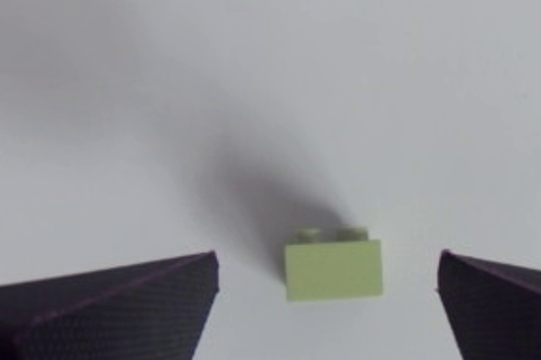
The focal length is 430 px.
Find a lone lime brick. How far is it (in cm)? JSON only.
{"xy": [334, 266], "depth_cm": 13.3}
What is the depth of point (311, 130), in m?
0.172
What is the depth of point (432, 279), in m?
0.165
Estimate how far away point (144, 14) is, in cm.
17.6
